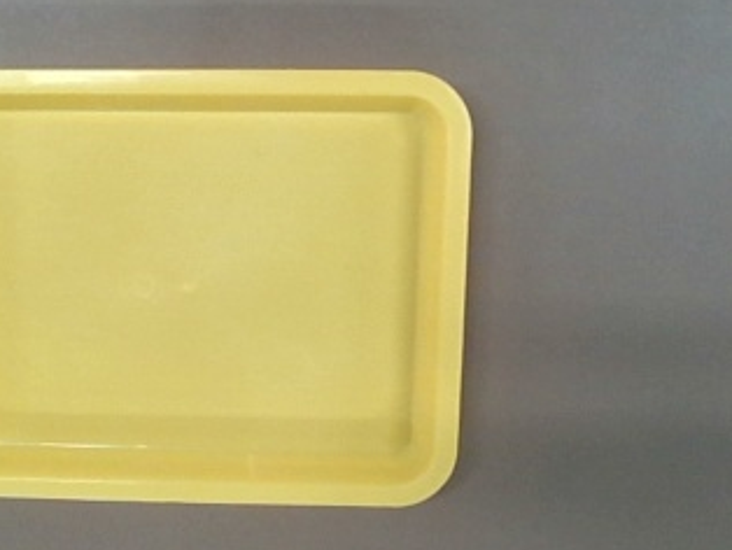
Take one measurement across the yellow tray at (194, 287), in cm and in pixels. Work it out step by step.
True size ~ 26.4 cm
Opposite edges: (188, 71), (188, 502)
Size in pixels = 502 - 71 = 431 px
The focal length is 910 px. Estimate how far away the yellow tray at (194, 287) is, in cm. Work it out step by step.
Depth = focal length * true size / size in pixels = 910 * 26.4 / 431 = 55.7 cm
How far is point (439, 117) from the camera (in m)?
0.523
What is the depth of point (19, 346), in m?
0.580
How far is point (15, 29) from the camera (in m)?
0.549
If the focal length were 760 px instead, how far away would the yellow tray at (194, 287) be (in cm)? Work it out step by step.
Depth = focal length * true size / size in pixels = 760 * 26.4 / 431 = 46.6 cm
